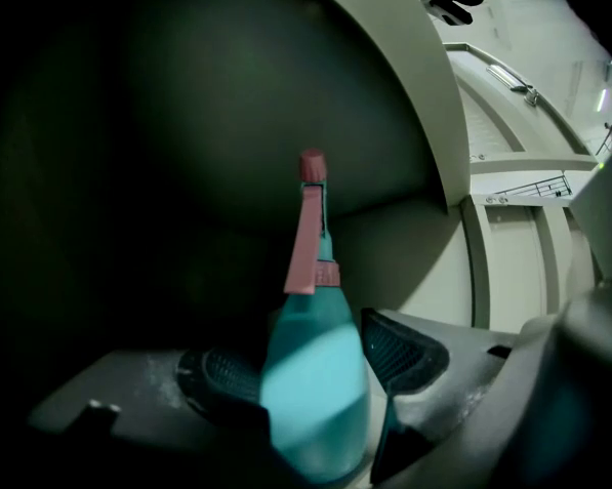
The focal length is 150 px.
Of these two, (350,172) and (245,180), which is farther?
(245,180)

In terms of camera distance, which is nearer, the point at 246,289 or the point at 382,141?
the point at 382,141

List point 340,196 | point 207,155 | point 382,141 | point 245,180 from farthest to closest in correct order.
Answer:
point 340,196, point 245,180, point 207,155, point 382,141

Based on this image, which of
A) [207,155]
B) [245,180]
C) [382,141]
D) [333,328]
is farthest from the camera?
[245,180]

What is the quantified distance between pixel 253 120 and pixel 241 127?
0.041ft

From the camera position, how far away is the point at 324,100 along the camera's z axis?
0.072 meters

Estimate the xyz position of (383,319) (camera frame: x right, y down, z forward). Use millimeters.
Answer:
(38, 37, 67)

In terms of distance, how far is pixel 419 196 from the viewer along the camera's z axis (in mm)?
148

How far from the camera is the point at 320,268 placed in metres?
0.091

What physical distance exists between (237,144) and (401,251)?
19.3 cm

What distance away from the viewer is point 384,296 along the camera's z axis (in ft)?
0.524

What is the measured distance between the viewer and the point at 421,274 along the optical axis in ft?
0.438

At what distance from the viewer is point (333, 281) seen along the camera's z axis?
0.297 feet

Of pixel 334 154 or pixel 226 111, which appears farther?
pixel 334 154

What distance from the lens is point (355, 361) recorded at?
6.7 centimetres

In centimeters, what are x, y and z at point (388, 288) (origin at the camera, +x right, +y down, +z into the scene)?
(9.2, 5.0, 15.9)

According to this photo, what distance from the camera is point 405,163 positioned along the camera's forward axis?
0.371 feet

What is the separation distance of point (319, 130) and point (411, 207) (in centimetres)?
13.3

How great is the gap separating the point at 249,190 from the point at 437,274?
225 mm

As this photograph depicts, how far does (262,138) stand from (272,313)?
1.066ft

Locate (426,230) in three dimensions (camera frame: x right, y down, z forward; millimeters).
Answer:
(127, -14, 137)

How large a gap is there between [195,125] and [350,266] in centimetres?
22.4

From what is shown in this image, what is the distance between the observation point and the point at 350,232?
0.218 m
